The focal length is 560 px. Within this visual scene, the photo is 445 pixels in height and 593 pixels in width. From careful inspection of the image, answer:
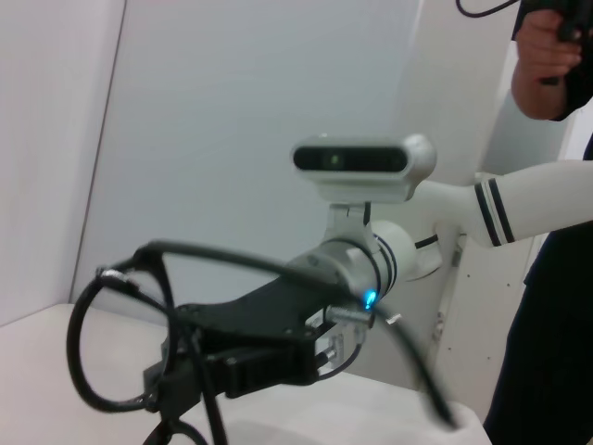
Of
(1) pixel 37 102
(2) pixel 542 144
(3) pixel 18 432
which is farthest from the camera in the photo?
(2) pixel 542 144

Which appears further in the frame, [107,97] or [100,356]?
[107,97]

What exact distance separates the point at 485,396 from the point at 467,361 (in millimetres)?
121

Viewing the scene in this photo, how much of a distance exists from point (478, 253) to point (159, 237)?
1.24 m

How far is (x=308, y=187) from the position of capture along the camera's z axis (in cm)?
75.9

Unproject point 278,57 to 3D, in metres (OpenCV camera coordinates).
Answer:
(-0.016, -0.223, 0.751)

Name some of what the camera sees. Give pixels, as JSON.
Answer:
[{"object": "glasses", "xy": [121, 333]}]

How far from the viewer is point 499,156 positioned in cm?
207.5

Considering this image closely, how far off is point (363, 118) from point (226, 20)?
225 mm

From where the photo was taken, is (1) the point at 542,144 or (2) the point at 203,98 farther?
(1) the point at 542,144

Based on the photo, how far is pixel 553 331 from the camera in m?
0.98

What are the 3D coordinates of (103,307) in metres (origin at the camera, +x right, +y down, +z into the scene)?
(-0.265, 0.116, 0.804)

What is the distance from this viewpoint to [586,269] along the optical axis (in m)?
0.91

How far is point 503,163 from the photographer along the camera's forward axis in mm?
2071

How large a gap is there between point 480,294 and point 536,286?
0.76m

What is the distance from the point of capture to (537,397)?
102.8 centimetres

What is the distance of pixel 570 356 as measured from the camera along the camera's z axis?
961mm

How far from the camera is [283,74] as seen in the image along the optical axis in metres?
0.75
